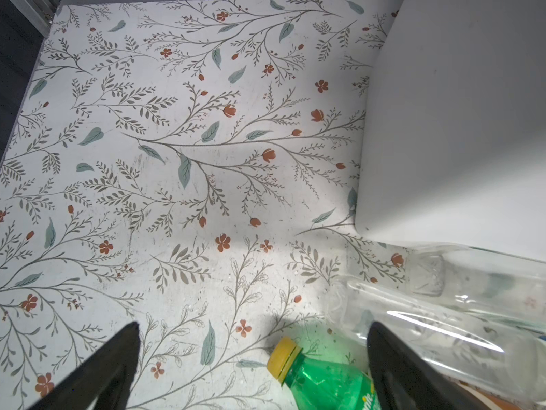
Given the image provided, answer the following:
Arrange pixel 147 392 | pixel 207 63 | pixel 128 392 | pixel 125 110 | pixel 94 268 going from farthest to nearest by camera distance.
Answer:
pixel 207 63
pixel 125 110
pixel 94 268
pixel 147 392
pixel 128 392

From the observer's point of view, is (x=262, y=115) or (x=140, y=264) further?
(x=262, y=115)

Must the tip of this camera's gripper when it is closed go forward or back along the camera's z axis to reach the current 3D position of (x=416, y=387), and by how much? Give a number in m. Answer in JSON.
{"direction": "back", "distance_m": 0.022}

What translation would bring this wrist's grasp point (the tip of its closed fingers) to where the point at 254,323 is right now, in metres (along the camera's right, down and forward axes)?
(-0.009, 0.055, 0.125)

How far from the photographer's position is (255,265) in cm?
23.2

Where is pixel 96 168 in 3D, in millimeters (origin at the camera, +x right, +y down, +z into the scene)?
(-210, -41, 255)

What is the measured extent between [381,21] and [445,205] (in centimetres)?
29.9

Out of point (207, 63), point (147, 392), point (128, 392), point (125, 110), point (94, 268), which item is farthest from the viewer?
point (207, 63)

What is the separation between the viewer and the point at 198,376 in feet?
0.67

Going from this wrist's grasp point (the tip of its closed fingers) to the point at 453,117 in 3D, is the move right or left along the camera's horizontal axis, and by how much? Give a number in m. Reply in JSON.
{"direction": "right", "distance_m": 0.096}

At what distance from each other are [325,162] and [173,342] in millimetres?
232

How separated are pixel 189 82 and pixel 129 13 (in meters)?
0.15

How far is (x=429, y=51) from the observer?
152 mm

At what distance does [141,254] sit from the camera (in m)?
0.23

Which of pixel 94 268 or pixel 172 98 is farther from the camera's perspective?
pixel 172 98

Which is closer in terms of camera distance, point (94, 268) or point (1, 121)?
point (94, 268)

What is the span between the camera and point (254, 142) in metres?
0.27

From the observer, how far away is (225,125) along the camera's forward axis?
27.3 cm

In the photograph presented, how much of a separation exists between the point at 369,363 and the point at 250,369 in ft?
0.49

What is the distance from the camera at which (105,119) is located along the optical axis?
272 mm

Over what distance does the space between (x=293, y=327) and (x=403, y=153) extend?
0.542 ft

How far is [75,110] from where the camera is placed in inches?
10.83

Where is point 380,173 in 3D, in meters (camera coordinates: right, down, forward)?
(0.088, -0.025, 0.200)

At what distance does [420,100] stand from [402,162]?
0.118 feet

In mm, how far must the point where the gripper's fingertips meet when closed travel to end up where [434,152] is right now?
128

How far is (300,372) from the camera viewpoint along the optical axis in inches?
7.26

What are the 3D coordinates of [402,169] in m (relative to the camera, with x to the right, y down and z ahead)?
(0.086, -0.022, 0.163)
